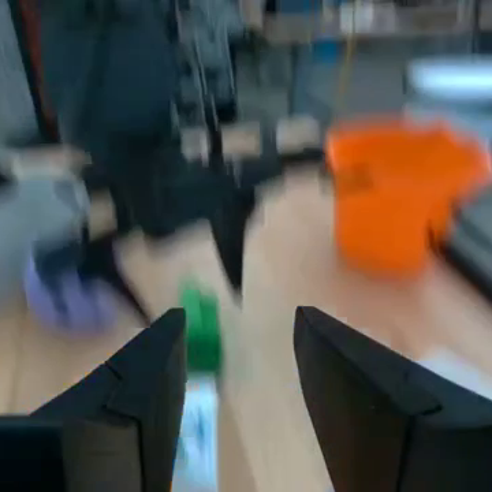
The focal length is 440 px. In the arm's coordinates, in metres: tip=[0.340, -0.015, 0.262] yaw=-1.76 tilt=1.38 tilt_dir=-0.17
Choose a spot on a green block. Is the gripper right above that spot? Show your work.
Green block: at (198, 301)
Going straight down, the gripper lands: below the image
Offset right in the image ≈ -0.023 m
Offset up in the image ≈ 0.269 m
Image right, in the arm's axes = (cos(yaw), sin(yaw)) = (cos(-1.76), sin(-1.76)) = (-0.188, -0.982)
Image up, in the arm's axes = (-sin(yaw), cos(yaw)) = (0.982, -0.188)
Move = offset right × image right + offset up × image up = -0.023 × (-0.188, -0.982) + 0.269 × (0.982, -0.188) = (0.268, -0.028) m
Goal = tip + move = (0.340, -0.015) + (0.268, -0.028) = (0.608, -0.043) m
Length of the move = √(0.268² + (-0.028)²) = 0.269 m
Lined up (within 0.02 m)? 0.269 ≥ 0.02, so no
